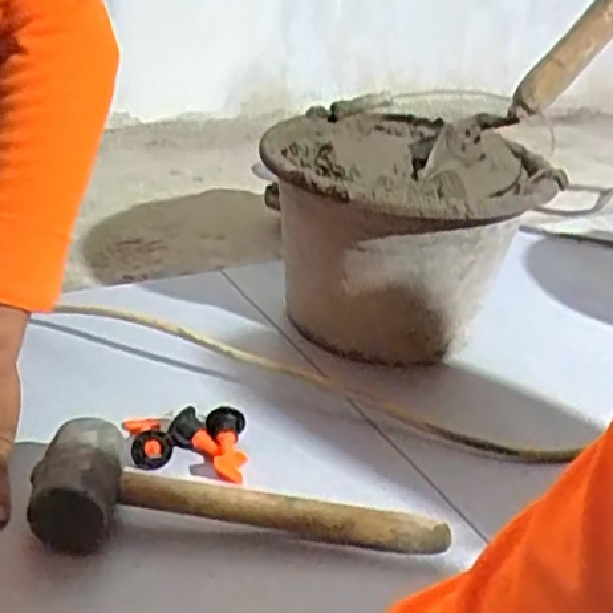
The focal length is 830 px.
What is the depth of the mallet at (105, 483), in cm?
60.3
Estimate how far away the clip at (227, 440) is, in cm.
67.2
